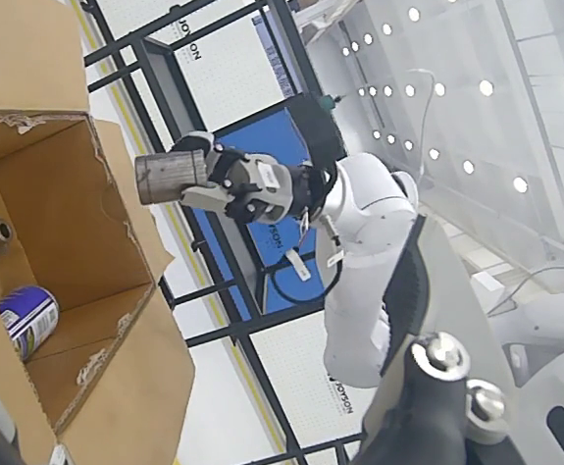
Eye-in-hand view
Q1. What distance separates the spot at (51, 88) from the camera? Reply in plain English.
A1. Estimated at 1.4 feet.

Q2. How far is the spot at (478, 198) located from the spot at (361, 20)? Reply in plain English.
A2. Roughly 8.9 feet in a straight line.

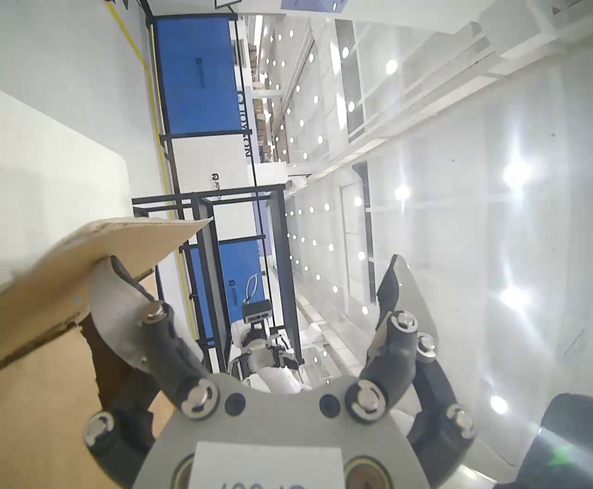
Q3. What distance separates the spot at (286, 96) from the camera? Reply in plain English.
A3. Estimated at 17.5 feet.

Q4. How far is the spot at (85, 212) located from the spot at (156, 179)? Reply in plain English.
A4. Roughly 7.8 feet in a straight line.

